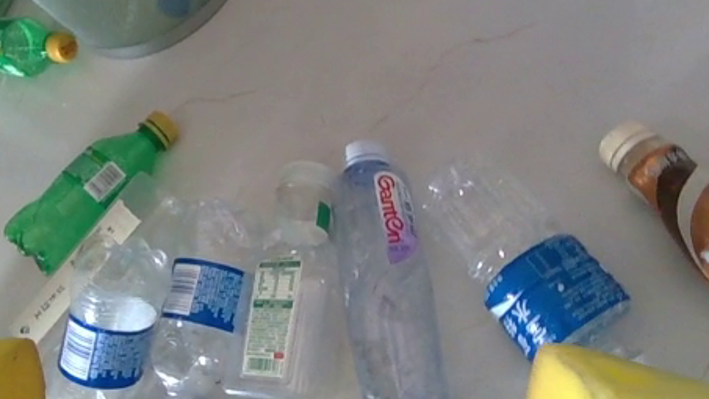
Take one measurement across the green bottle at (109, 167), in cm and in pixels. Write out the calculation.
Actual span ≈ 15.9 cm
Opposite edges: (24, 253), (163, 114)
Span in the image = √((163 − 24)² + (253 − 114)²) = 197 px
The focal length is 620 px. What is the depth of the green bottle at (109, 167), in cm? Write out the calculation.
Distance from the camera = focal length × actual span / span in the image = 620 × 15.9 / 197 = 50.0 cm
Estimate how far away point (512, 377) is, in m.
0.357
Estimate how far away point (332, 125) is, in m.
0.493
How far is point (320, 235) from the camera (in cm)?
40.6
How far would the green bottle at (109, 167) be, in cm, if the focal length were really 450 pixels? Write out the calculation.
Distance from the camera = focal length × actual span / span in the image = 450 × 15.9 / 197 = 36.3 cm
